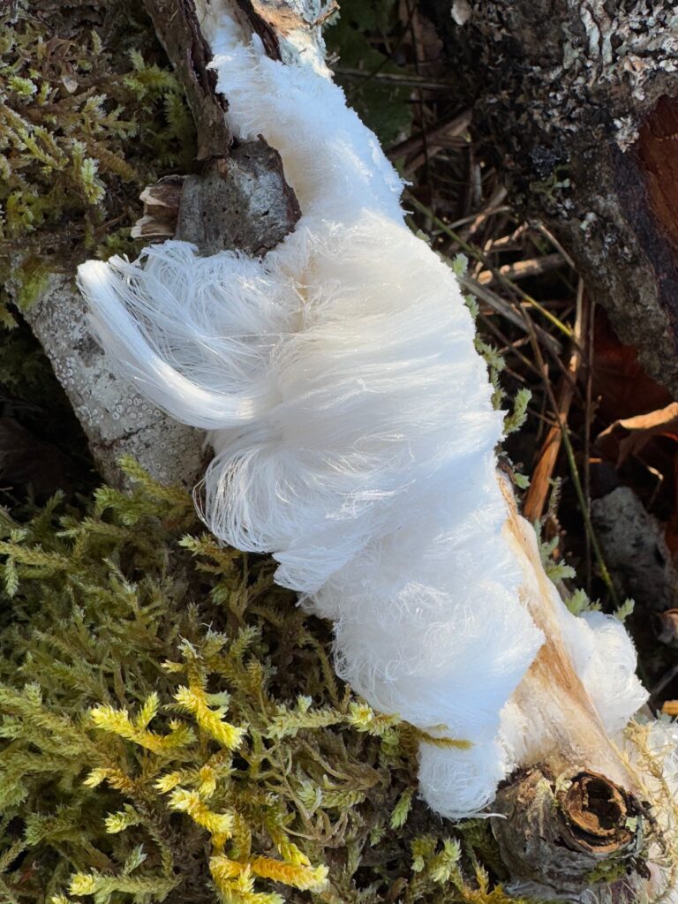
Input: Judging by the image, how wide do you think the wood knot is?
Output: Around 1.1 cm, I'd say.
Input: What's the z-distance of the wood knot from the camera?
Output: It's about 15.9 cm away.
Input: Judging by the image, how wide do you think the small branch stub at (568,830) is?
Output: Maybe 2.0 cm.
